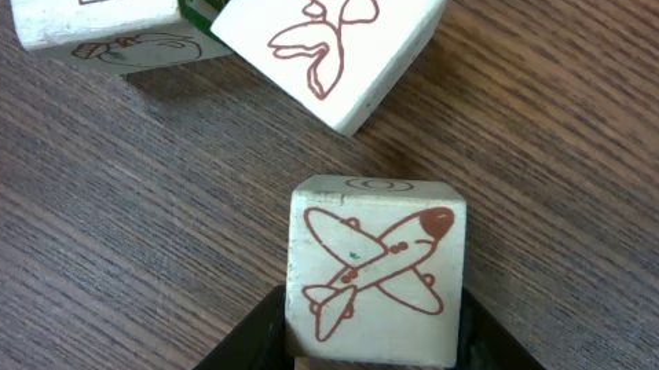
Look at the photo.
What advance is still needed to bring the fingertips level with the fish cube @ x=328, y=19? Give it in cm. 0.6 cm
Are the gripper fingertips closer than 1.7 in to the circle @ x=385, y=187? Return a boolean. true
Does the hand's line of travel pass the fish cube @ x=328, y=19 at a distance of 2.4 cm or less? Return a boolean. false
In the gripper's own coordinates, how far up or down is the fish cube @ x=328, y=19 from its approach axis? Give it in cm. 5.9 cm up
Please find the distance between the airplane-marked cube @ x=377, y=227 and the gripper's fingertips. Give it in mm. 25 mm
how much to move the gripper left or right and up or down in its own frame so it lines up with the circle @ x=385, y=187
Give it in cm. 0.3 cm right; 2.6 cm up
